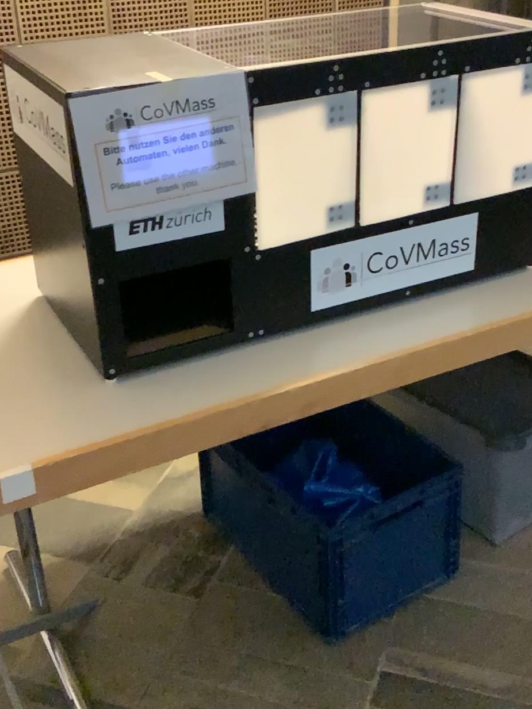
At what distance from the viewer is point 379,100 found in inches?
65.2

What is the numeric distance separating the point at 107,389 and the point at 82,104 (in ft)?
1.62

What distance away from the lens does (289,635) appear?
6.92 ft

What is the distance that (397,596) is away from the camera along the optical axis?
214 centimetres

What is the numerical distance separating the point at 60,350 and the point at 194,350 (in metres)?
0.26

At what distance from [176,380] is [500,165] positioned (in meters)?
0.80

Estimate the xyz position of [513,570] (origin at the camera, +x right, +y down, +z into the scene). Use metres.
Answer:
(0.60, 0.52, 2.25)

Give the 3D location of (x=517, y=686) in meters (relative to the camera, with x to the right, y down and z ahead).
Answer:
(0.52, 0.69, 1.93)

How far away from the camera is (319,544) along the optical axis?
202cm

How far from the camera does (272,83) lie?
1555 millimetres

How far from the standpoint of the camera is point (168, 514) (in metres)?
2.52

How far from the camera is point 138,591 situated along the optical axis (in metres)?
2.24

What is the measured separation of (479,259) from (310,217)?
45 cm

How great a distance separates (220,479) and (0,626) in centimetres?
61

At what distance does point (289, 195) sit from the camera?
1657 mm

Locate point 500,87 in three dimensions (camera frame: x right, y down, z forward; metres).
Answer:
(0.46, -0.52, 1.77)

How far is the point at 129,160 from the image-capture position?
4.86 feet
